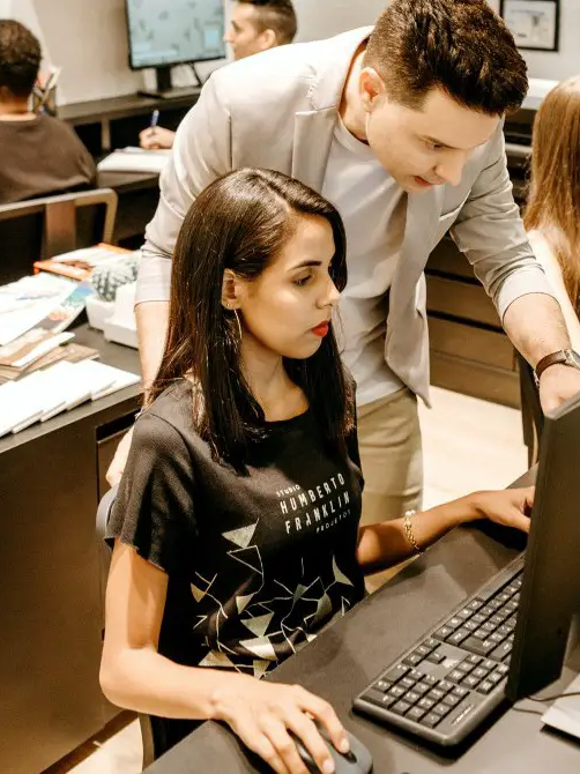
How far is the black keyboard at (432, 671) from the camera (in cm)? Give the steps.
Edges: (353, 710), (523, 556)
Physical size ~ 25.8 cm
Size in the image = sqrt((523 - 353)**2 + (710 - 556)**2) = 229 px
Focal length ~ 1120 px
Depth = focal length * physical size / size in the image = 1120 * 25.8 / 229 = 126.2 cm
